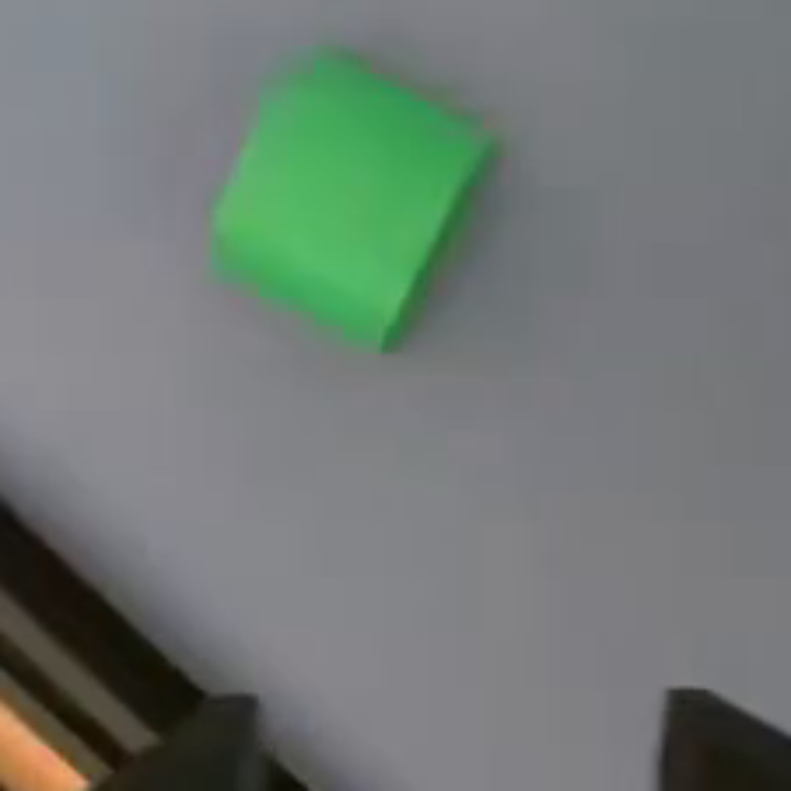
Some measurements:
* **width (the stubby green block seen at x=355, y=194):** 3.5 centimeters.
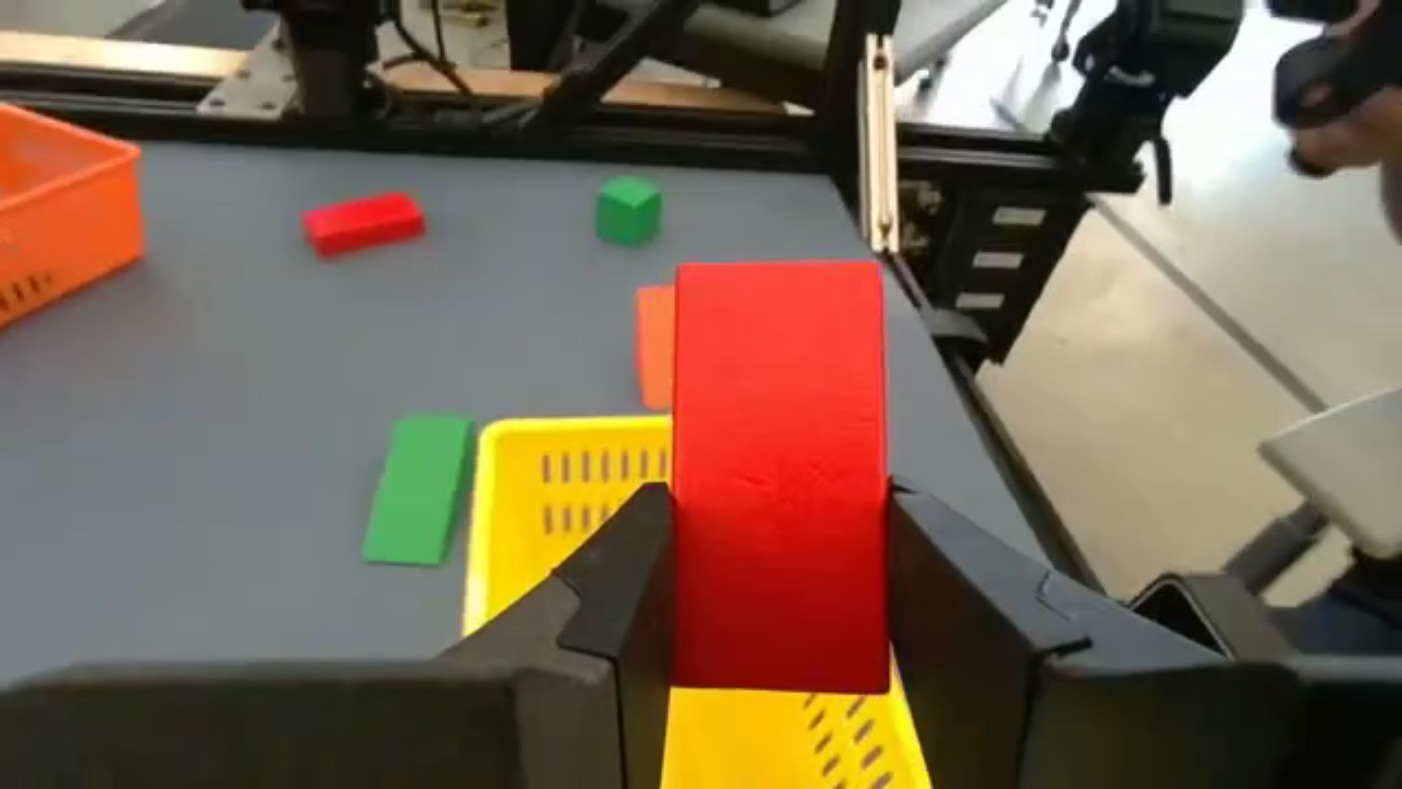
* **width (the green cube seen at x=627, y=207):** 4.1 centimeters.
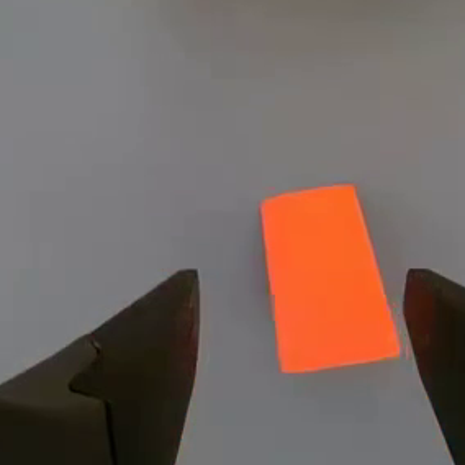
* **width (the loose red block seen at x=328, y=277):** 2.9 centimeters.
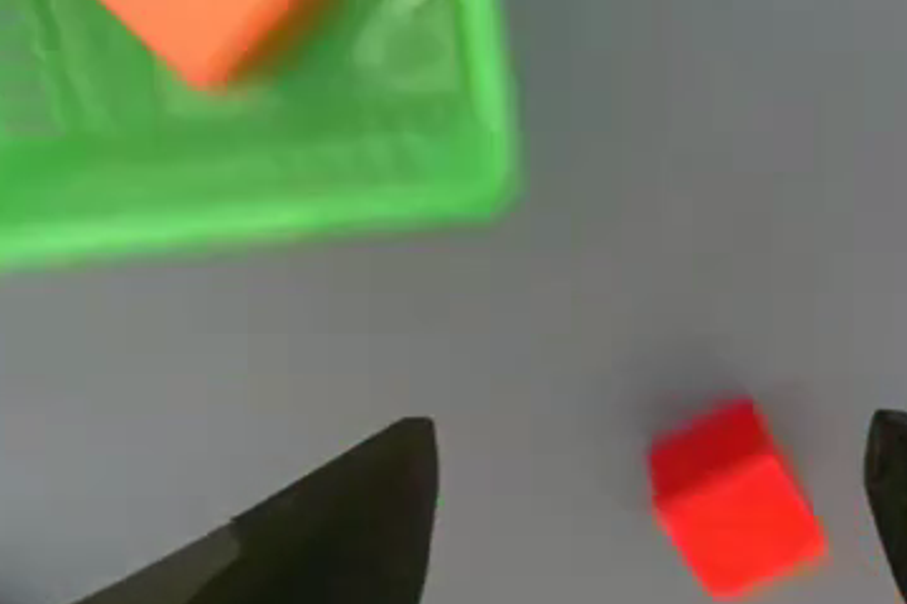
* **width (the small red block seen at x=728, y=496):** 3.3 centimeters.
